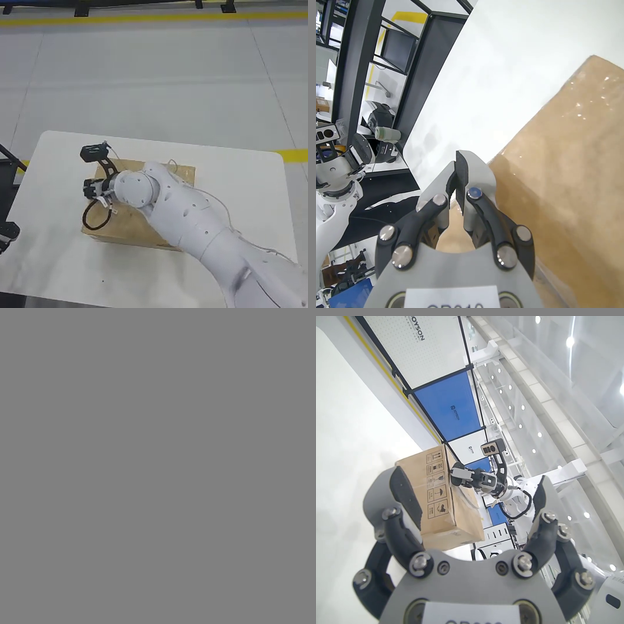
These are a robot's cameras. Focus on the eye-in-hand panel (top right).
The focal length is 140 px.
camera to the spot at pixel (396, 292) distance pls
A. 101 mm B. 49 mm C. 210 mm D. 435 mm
B
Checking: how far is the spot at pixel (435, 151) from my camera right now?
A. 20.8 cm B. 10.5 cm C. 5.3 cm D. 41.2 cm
D
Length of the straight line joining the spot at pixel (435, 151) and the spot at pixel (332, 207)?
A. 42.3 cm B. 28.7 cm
B
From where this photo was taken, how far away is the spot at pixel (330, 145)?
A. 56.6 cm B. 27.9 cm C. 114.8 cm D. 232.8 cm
B
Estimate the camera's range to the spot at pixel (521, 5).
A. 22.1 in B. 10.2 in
B
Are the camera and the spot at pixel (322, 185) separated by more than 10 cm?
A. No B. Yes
B
